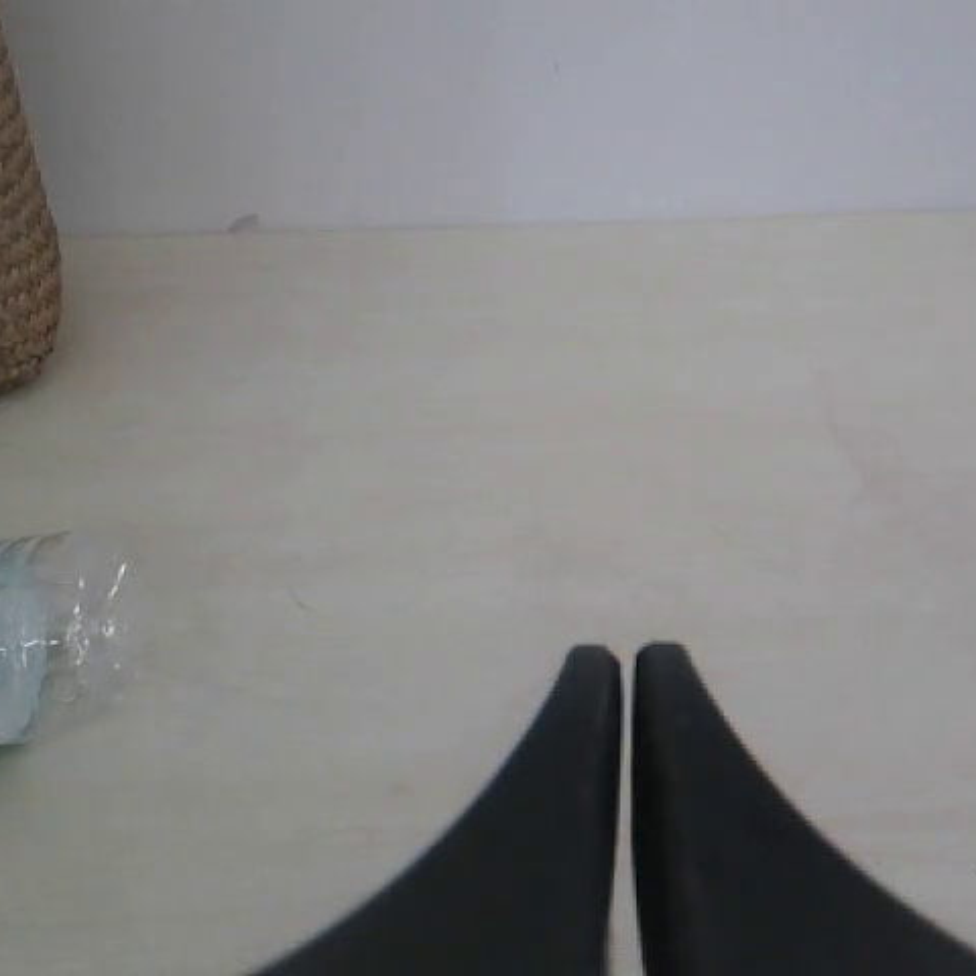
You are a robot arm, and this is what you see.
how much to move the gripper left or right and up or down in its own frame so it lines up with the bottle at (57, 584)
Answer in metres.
Left 0.217 m and down 0.111 m.
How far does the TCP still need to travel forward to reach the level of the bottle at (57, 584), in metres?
0.242 m.
